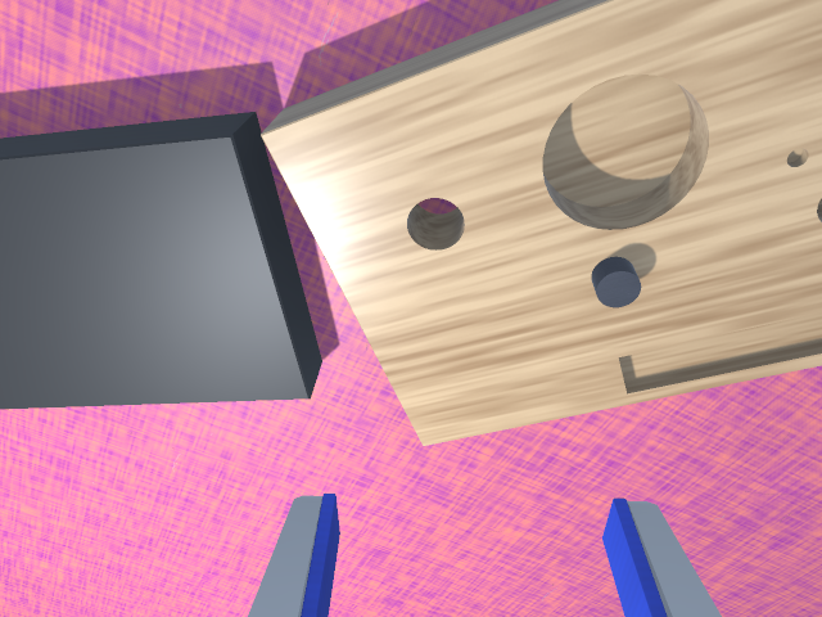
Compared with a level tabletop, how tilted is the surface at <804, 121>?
0°

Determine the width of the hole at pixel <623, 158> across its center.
0.054 m

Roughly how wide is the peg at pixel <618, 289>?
0.016 m

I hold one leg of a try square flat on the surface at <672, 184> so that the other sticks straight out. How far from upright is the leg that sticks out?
90°

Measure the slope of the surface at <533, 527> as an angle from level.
0°

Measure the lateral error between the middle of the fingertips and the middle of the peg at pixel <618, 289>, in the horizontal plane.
0.059 m

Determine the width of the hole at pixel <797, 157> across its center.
0.007 m

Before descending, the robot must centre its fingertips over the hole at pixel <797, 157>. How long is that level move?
0.111 m

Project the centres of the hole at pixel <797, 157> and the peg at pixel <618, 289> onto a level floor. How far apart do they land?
0.070 m

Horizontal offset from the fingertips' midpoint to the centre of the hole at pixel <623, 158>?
0.058 m

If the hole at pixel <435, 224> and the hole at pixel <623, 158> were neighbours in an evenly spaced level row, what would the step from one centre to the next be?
0.069 m

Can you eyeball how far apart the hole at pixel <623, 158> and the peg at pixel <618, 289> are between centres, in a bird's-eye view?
0.046 m

